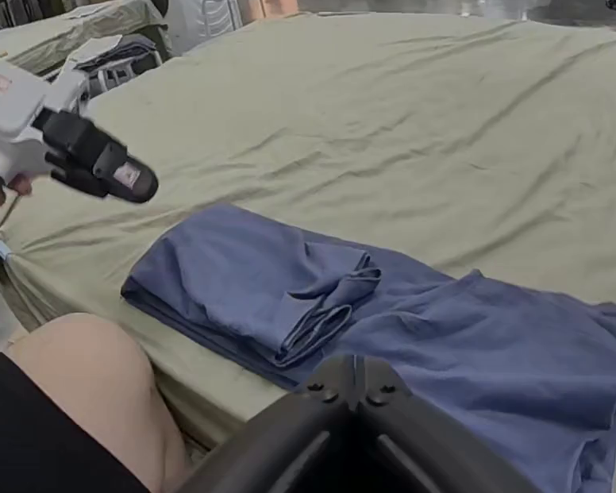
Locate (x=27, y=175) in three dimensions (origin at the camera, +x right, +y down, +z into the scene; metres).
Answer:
(-0.275, -0.058, 0.387)

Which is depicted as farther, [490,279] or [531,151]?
[531,151]

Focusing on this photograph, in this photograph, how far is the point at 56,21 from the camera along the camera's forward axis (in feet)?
6.163

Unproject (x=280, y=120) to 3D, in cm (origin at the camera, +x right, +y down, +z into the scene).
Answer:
(-4.6, -20.2, 71.1)

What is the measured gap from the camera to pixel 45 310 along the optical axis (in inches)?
19.68

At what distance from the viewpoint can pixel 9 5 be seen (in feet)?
16.882

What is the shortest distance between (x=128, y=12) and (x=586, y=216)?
83.88 inches

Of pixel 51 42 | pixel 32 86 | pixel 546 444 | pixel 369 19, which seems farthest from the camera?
pixel 51 42

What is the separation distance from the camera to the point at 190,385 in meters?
0.361

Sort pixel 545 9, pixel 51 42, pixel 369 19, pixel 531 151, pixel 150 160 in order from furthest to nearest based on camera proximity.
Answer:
pixel 545 9, pixel 51 42, pixel 369 19, pixel 150 160, pixel 531 151

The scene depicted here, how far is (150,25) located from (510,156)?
2038mm

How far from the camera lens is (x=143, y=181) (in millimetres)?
393

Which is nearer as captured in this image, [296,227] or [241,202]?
[296,227]

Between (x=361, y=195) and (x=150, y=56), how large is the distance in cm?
133.7

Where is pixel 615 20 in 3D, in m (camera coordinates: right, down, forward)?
(2.167, -1.527, 2.397)

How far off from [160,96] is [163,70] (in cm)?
23.7

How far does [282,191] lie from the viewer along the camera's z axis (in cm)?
55.1

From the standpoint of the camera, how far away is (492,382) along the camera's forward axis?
272 mm

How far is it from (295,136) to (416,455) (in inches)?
24.02

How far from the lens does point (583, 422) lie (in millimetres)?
240

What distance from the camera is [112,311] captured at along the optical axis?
1.428ft

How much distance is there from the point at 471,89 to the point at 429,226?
1.226ft
